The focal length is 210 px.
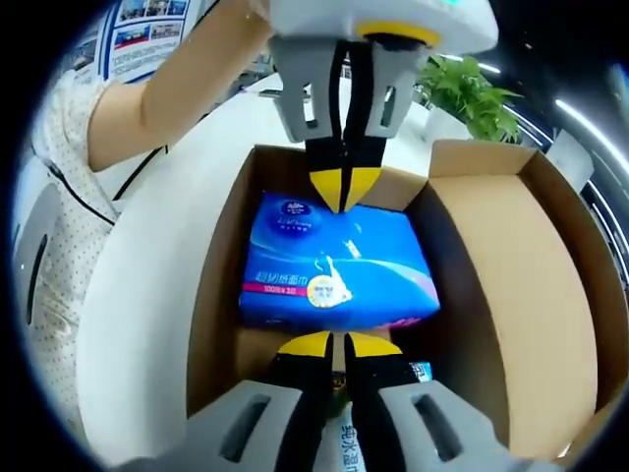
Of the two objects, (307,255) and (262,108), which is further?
(262,108)

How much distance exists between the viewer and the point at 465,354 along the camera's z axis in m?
0.100

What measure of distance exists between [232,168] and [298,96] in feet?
0.652

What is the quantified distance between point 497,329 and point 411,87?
0.496ft

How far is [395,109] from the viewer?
0.100 metres

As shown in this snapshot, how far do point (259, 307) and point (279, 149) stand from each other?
0.339 ft

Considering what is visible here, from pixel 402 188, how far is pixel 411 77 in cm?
9.8

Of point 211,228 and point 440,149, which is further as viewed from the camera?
point 211,228

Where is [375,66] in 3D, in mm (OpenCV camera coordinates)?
(23, -90, 77)

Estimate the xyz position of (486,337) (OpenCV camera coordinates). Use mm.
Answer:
(95, 60, 89)

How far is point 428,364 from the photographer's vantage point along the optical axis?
0.105m

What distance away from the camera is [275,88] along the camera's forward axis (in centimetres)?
53.6

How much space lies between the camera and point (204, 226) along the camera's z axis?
0.181 meters

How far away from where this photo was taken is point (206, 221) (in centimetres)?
18.5

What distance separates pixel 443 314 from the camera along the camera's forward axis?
0.427ft

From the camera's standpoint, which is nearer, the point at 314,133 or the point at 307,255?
the point at 314,133

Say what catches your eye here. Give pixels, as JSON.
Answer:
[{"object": "open cardboard shoe box", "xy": [511, 295]}, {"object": "white counter", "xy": [138, 315]}]

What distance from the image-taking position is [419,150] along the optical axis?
1.564 feet
